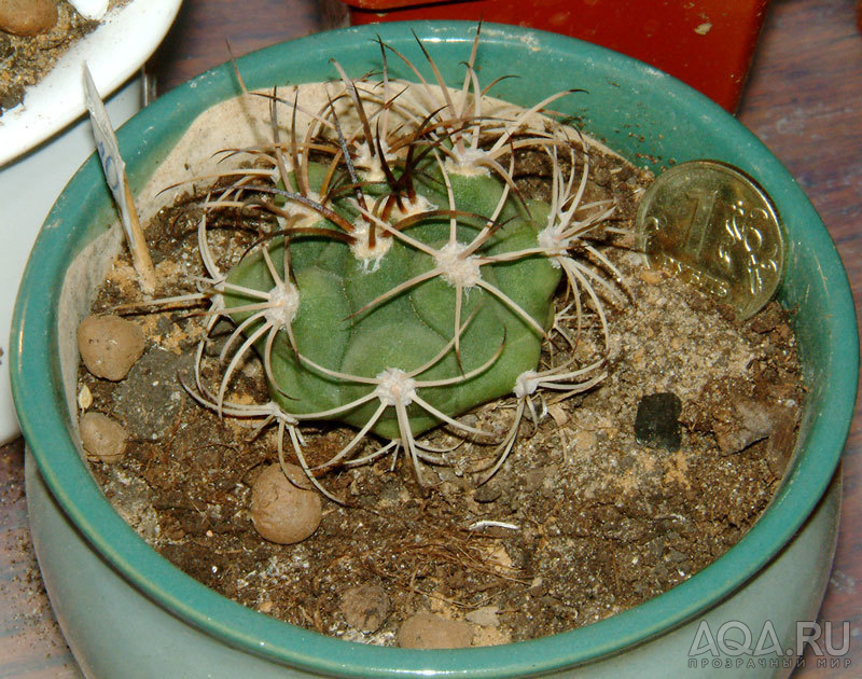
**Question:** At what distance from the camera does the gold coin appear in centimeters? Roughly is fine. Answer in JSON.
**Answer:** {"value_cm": 22}

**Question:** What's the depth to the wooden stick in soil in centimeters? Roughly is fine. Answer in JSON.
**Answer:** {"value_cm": 20}

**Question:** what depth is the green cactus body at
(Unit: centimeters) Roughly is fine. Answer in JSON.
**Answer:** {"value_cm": 20}

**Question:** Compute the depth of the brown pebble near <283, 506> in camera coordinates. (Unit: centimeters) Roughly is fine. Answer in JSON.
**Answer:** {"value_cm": 21}

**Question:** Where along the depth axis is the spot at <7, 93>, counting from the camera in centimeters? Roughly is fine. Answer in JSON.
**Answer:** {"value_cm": 23}

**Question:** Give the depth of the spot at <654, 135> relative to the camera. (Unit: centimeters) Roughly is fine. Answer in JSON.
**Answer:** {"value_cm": 23}

